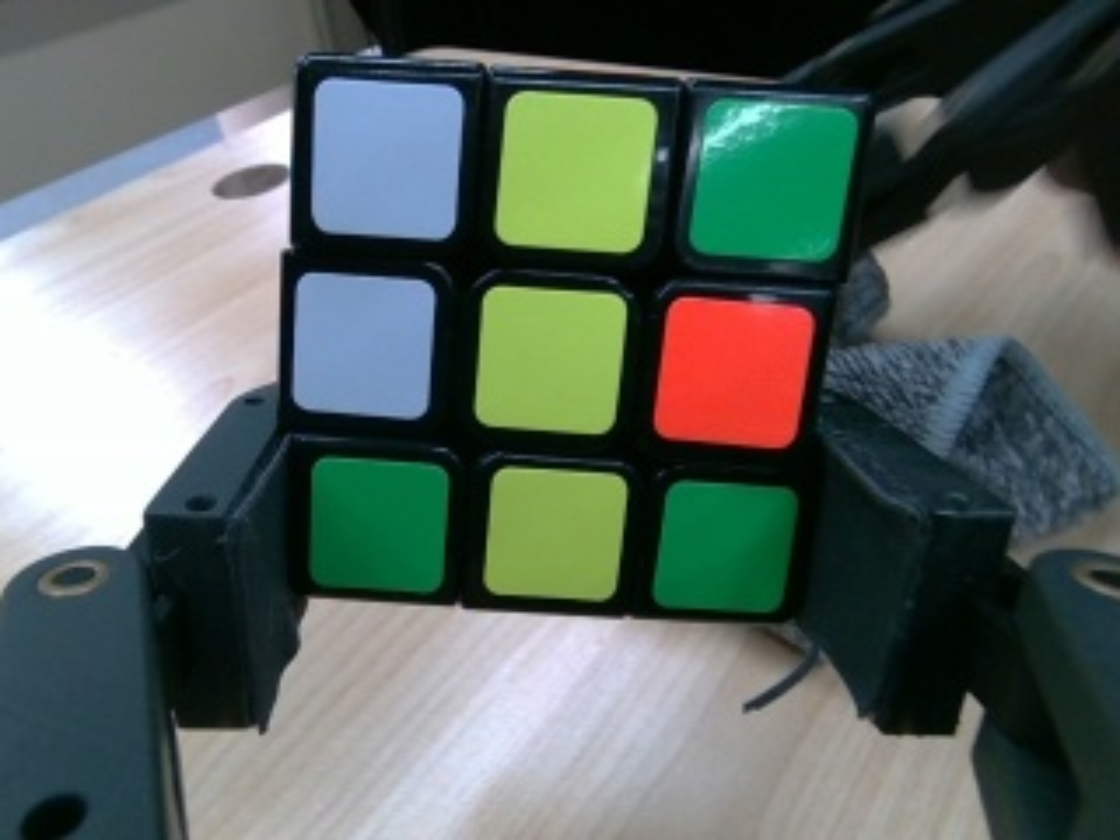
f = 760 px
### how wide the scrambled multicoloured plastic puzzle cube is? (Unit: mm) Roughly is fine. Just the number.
59

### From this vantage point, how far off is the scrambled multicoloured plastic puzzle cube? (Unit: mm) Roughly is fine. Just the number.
83

